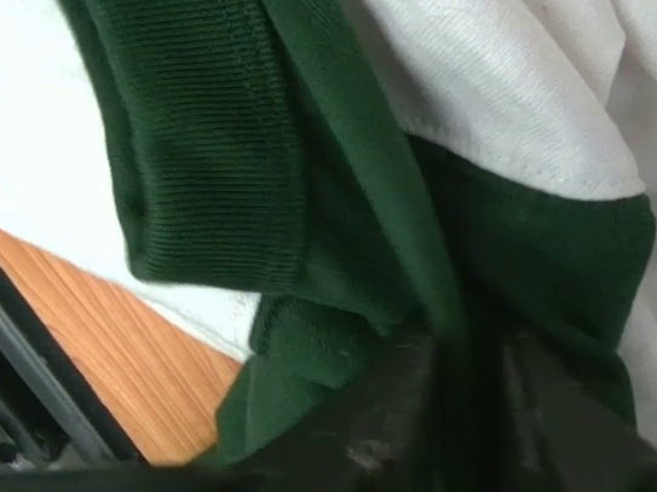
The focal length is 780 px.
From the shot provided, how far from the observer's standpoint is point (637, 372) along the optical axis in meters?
0.144

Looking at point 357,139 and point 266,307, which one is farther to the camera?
point 266,307

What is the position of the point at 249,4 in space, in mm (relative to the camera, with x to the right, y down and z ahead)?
(-12, -40, 133)

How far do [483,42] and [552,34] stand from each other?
1.5 cm

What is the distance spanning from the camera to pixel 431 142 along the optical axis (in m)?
0.133

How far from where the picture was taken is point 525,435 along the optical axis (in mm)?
87

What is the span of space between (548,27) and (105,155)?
3.28 inches

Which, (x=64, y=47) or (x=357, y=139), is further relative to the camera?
(x=64, y=47)

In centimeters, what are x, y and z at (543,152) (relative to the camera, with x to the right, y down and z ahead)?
(3.5, -1.5, 12.2)

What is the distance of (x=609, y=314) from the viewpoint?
0.135 metres

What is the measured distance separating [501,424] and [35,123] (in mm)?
111

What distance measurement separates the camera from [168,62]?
0.457 ft

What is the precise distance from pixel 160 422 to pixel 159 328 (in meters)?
0.038

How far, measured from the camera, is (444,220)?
0.445 feet

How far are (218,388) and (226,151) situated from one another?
0.389ft

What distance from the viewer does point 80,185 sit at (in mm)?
171

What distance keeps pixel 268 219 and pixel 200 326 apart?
8.5cm

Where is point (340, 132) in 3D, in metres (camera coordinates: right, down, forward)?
(0.003, -0.019, 0.131)

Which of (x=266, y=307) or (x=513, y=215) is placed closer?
(x=513, y=215)

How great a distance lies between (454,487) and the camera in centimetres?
12.4

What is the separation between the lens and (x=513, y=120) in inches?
4.76
